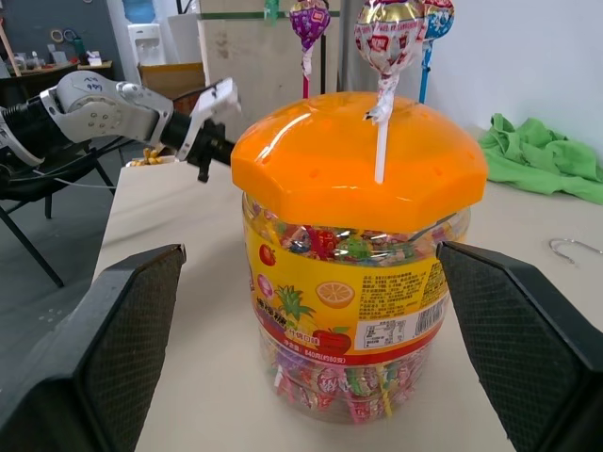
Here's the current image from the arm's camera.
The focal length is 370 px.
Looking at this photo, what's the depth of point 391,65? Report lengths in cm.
13.7 centimetres.
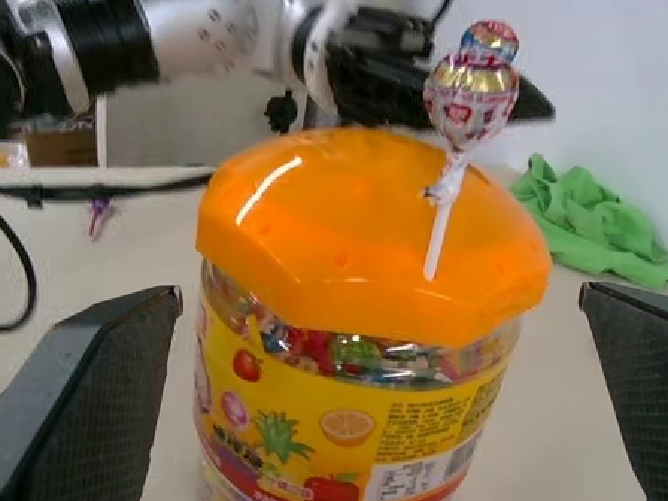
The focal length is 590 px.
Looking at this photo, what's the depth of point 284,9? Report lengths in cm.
35.2 centimetres.
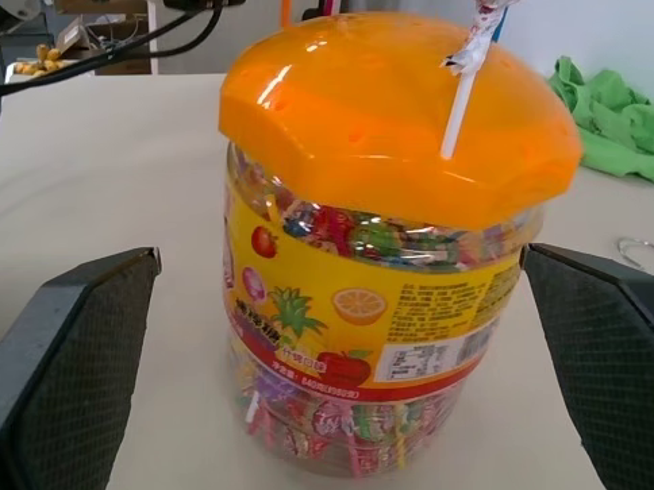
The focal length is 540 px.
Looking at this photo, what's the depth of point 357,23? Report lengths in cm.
21.4 centimetres.
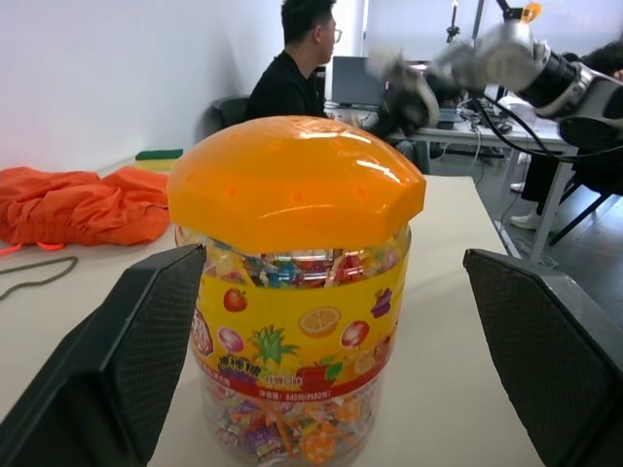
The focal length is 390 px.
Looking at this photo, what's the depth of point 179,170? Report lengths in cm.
17.8 centimetres.
